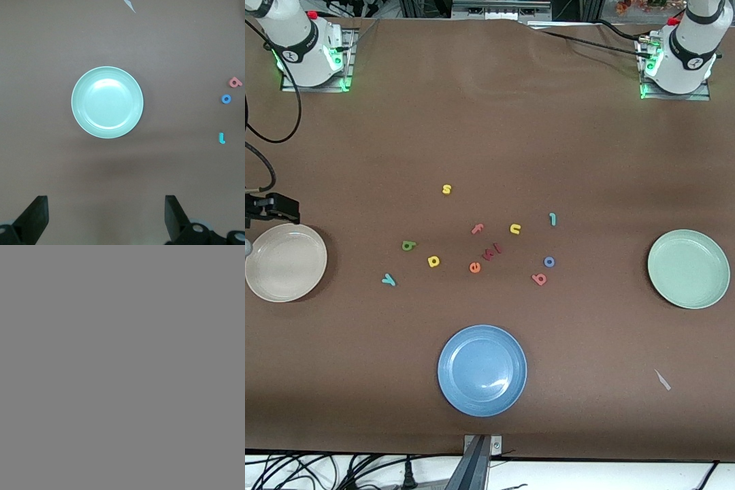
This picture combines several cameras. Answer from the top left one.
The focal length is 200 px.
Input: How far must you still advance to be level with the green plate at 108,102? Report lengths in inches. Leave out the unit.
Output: 16.0
